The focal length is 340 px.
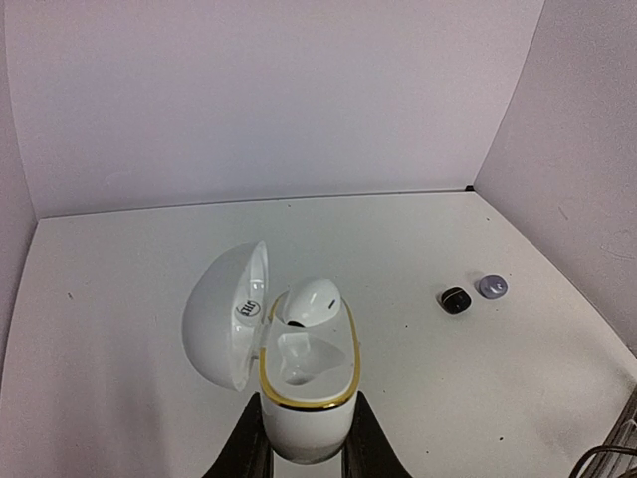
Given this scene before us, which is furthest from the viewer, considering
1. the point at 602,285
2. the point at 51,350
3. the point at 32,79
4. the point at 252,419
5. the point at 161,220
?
the point at 602,285

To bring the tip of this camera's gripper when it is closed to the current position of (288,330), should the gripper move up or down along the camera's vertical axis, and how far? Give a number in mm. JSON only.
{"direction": "up", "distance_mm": 29}

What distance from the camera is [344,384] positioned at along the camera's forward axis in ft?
0.216

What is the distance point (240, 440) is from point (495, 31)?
2.974 ft

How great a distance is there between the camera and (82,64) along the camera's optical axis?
0.387m

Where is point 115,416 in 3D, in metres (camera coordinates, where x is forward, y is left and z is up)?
(0.286, 0.208, -0.198)

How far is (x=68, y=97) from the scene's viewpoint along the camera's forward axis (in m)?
0.406

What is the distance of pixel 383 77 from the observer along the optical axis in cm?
61.9

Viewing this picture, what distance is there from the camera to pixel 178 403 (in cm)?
32.1

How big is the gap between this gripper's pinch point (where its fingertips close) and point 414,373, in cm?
37.7

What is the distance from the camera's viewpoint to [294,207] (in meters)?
0.674

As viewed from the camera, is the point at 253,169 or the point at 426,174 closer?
the point at 253,169

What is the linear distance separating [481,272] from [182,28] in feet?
2.301

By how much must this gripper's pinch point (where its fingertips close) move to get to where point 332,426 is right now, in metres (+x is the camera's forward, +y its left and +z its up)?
(-0.030, -0.005, 0.012)

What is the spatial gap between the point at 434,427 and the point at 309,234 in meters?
0.388

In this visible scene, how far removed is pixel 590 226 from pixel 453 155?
1.398 feet

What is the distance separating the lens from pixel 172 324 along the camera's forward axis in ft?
1.322

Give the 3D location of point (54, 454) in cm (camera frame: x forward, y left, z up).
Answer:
(22.6, 26.4, -22.9)

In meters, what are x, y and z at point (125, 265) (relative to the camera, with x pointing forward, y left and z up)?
(0.461, 0.279, -0.049)

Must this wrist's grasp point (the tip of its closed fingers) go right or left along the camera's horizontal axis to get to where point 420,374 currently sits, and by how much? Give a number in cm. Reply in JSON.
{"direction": "right", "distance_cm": 15.1}

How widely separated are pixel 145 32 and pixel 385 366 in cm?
59.0

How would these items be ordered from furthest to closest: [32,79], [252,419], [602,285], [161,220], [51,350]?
[602,285] > [161,220] > [32,79] > [51,350] > [252,419]

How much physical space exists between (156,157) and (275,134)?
223 mm

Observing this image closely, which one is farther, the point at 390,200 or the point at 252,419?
the point at 390,200

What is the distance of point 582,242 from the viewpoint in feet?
2.220

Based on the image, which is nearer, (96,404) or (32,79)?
(96,404)

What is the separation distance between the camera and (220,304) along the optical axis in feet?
0.269
